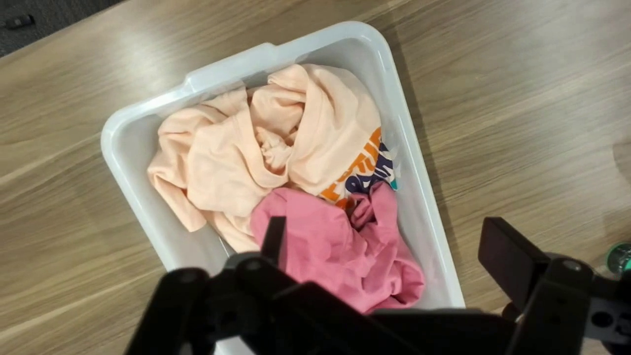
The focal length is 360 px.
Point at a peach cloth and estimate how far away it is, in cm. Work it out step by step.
Location: (279, 134)
Endpoints: (176, 215), (342, 69)
Size in pixels = √((342 - 176)² + (215 - 69)²) = 221 px
True size ≈ 22.1 cm
Distance from the camera = focal length × true size / size in pixels = 360 × 22.1 / 221 = 36.0 cm
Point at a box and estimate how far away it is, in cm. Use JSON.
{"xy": [347, 46], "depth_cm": 33.3}
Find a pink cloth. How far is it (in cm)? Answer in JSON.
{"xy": [347, 254], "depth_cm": 41.7}
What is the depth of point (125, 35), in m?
0.380
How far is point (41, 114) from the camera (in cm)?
40.1
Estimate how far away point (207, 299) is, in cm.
10.4
